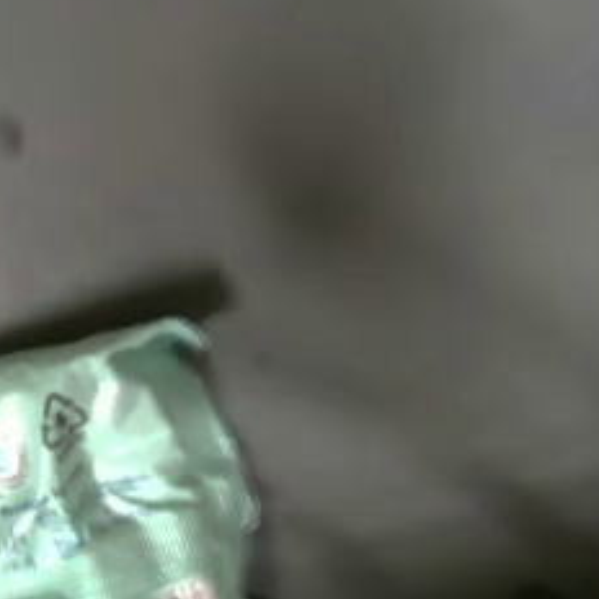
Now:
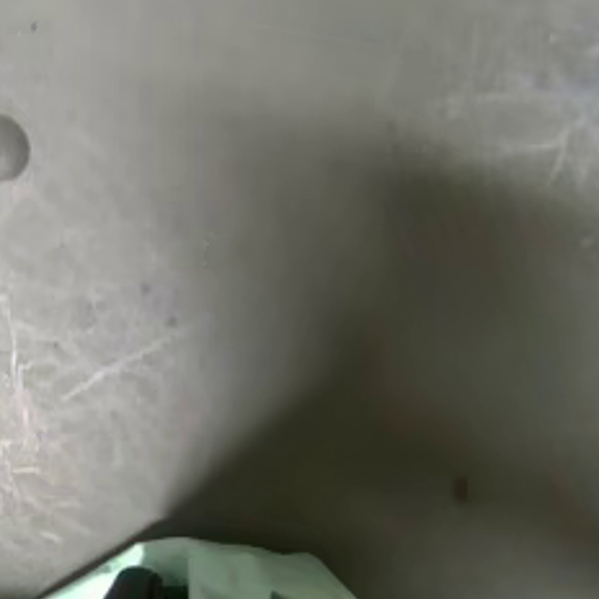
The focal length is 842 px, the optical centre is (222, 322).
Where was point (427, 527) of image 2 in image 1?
[235, 378]
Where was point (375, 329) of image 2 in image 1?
[209, 259]
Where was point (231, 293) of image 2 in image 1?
[129, 234]
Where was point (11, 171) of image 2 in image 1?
[8, 155]
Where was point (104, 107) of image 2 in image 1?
[65, 124]
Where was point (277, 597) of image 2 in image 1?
on the gripper
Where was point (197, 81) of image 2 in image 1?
[118, 115]
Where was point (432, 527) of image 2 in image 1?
[238, 378]
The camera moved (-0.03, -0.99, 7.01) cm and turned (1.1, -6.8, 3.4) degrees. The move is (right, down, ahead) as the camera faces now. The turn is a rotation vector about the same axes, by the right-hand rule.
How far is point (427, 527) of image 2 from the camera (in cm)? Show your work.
Match in image 1: (235, 378)
Lens distortion: small
With the camera's turn undone = (235, 378) rotated by (-1.1, 6.8, -3.4) degrees = (339, 391)
Parallax in y = 391 − 527 = -136 px
Pixels from centre = 391 − 322 = 69 px
Depth = (focal length × move down − pixels from centre × move ahead) ÷ parallax = (842 × (-0.99) − 69 × 7.01) ÷ (-136) = (-833.58 − 483.69) ÷ (-136) = -1317.27 ÷ (-136) = 9.7 cm
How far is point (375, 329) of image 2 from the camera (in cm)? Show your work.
Match in image 1: (209, 259)
Lens distortion: small
With the camera's turn undone = (209, 259) rotated by (-1.1, 6.8, -3.4) degrees = (306, 273)
Parallax in x = 306 − 375 = -69 px
Pixels from centre = 306 − 222 = 84 px
Depth = (focal length × move right − pixels from centre × move ahead) ÷ parallax = (842 × (-0.03) − 84 × 7.01) ÷ (-69) = (-25.26 − 588.84) ÷ (-69) = -614.1 ÷ (-69) = 8.9 cm
